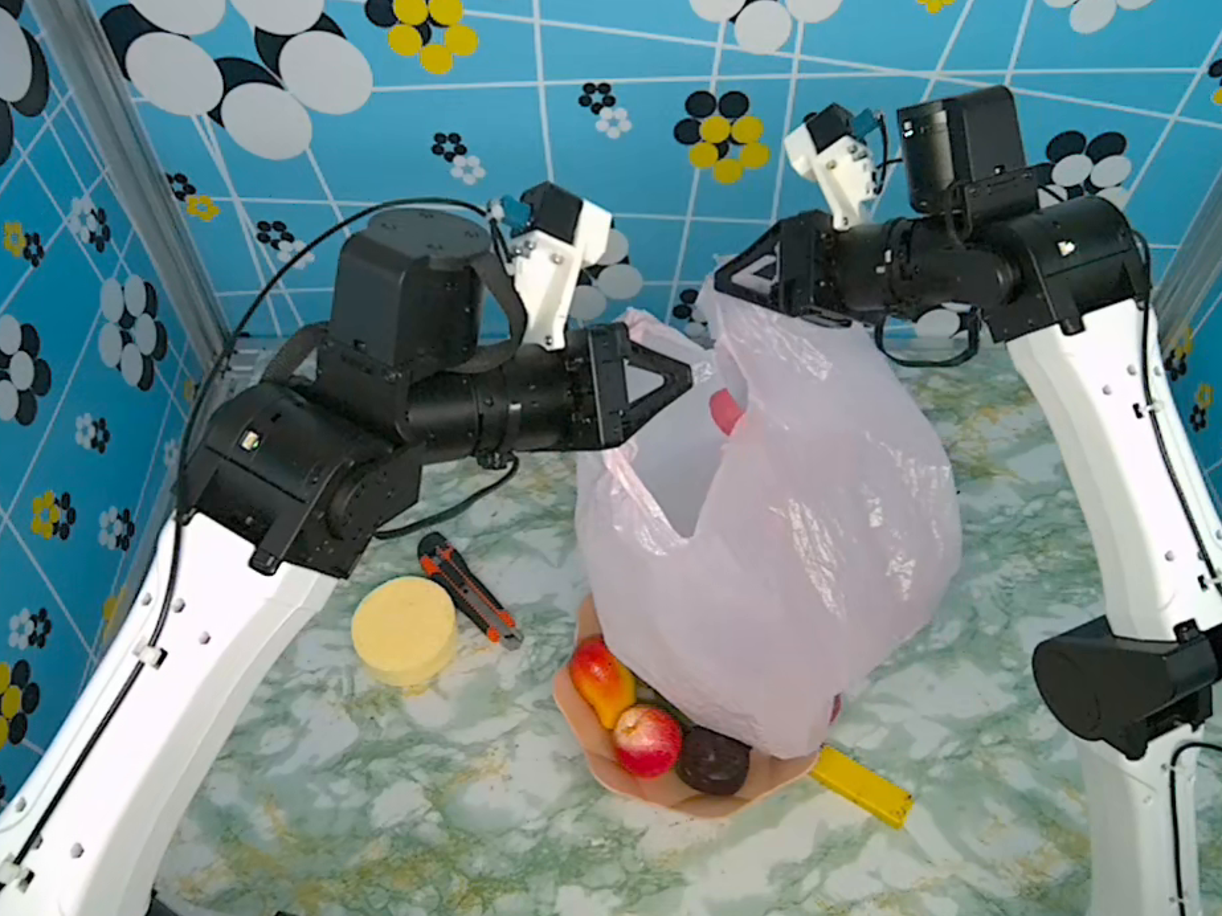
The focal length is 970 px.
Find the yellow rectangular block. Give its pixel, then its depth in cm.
(873, 793), 86.7 cm
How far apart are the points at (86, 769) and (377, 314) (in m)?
0.22
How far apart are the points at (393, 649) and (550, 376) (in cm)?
51.9
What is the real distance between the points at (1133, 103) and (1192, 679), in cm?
73.2
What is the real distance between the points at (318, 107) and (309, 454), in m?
0.73
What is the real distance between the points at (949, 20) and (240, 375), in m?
0.90
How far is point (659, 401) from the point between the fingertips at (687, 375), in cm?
3.2
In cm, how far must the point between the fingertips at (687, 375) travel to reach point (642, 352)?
4.4
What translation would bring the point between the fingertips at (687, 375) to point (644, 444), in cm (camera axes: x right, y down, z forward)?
-2.7, 4.2, -2.2
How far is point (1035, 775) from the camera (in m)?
0.89
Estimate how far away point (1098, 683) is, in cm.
55.7
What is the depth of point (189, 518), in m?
0.41
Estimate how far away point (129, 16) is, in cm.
93.5
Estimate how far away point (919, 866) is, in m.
0.84
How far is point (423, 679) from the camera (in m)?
0.95
